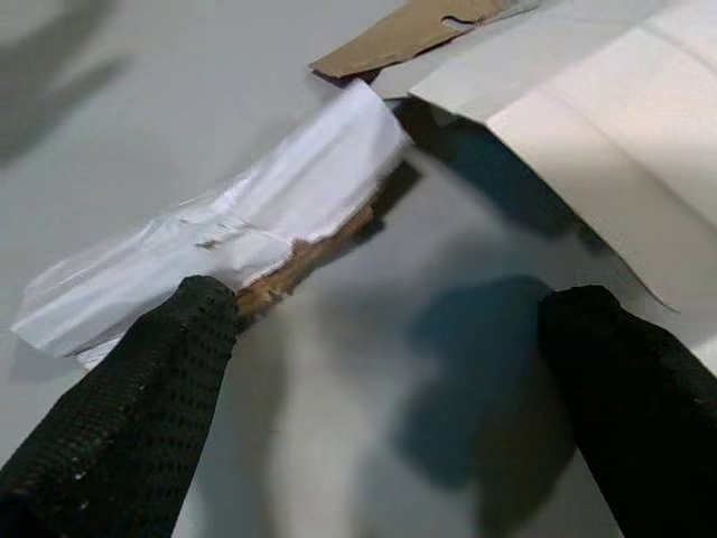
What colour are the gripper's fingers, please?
Black

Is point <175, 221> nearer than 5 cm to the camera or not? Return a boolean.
False

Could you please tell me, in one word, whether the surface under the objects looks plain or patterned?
Plain

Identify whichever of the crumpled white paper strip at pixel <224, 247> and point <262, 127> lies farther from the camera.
Point <262, 127> is the farther one.

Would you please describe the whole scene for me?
Two dark, textured gripper fingers reach in from the bottom corners over a pale, smooth surface. A crumpled white piece that looks like paper, with a torn brown edge, lies near the left finger. At the top right there are a brown cardboard-like piece and some larger off-white sheets or flaps, and soft shadows fall across the surface.

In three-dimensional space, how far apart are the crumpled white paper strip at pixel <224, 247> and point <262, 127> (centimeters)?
Somewhere around 5.5 cm.

